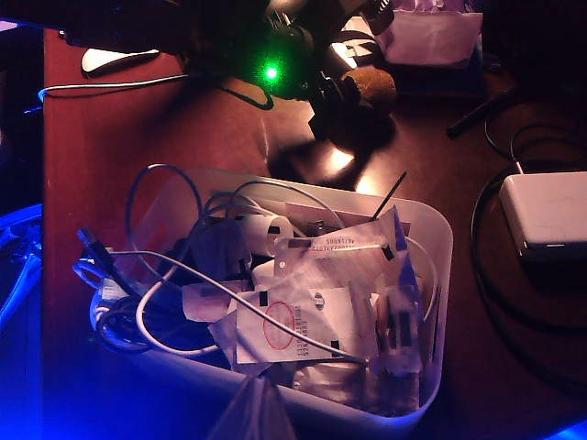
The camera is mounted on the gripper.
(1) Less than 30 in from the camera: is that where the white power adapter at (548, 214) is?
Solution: Yes.
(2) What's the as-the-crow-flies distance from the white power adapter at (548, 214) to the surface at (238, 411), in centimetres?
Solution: 35.2 cm.
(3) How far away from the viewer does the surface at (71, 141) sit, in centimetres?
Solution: 50.5 cm.
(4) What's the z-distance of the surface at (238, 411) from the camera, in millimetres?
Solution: 83 mm.
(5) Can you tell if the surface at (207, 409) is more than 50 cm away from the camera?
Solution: No.
